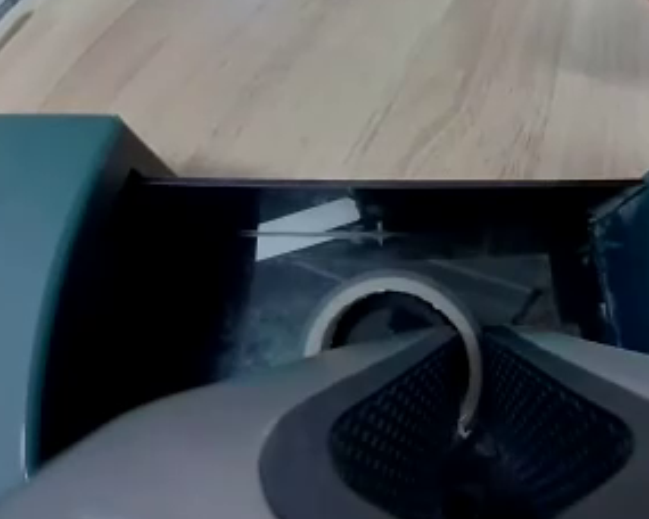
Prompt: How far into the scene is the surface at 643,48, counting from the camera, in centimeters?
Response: 13 centimeters

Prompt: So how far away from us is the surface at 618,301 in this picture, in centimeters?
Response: 10 centimeters

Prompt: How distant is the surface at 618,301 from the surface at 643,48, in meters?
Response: 0.19 meters

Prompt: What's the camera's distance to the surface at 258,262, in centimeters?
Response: 15 centimeters

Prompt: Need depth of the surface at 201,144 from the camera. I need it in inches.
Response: 7 inches

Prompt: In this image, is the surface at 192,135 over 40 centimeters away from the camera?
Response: No

